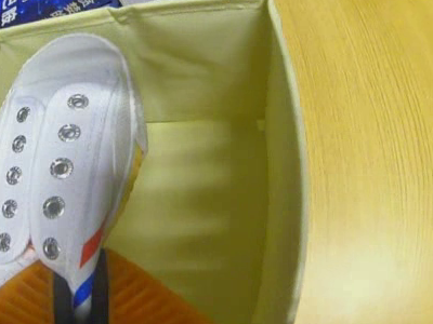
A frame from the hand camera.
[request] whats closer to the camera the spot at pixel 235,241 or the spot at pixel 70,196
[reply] Of the spot at pixel 235,241 and the spot at pixel 70,196, nearest the camera position is the spot at pixel 70,196.
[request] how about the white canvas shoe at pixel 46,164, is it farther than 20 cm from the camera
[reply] No.
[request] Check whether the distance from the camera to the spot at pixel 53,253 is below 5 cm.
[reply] No.
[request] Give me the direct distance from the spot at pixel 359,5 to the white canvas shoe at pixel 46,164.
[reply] The real-world distance between the spot at pixel 359,5 and the white canvas shoe at pixel 46,164 is approximately 41.0 cm.
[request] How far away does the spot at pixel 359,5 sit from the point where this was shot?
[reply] As far as I can tell, the spot at pixel 359,5 is 37.5 cm from the camera.
